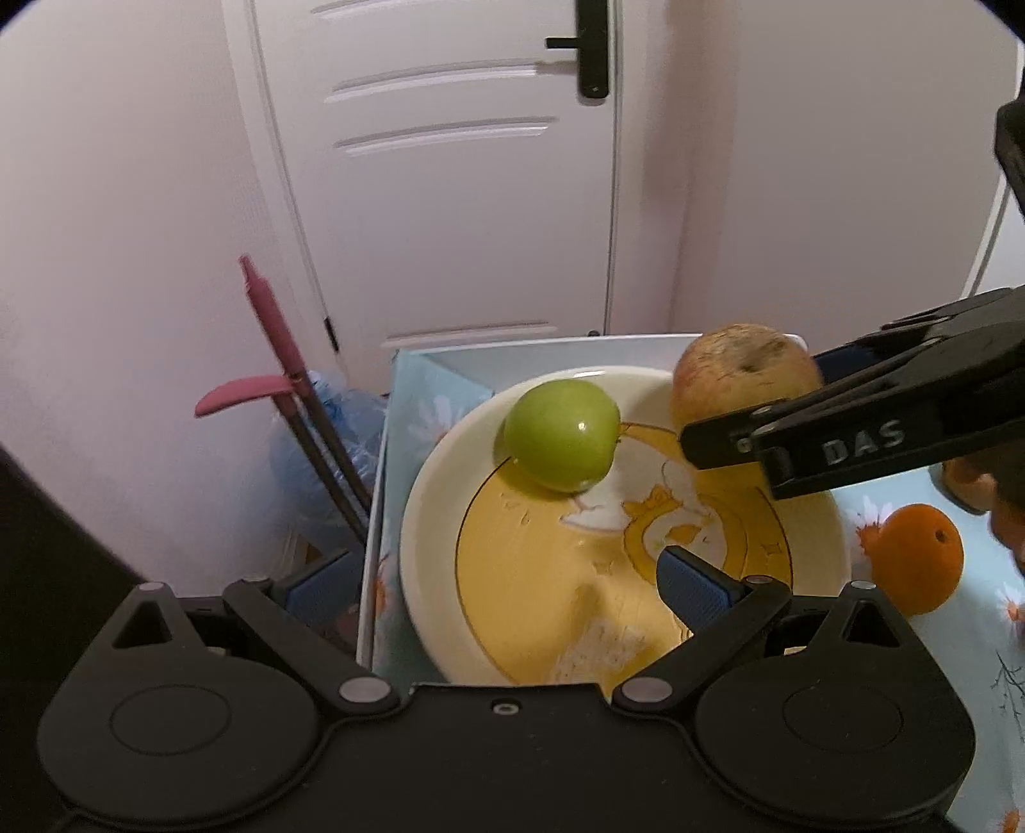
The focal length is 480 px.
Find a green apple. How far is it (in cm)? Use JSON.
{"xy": [562, 433], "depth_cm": 20.7}
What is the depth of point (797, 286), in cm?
65.6
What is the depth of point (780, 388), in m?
0.160
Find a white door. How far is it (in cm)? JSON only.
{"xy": [448, 179], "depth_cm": 96.0}
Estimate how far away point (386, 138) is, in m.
0.872
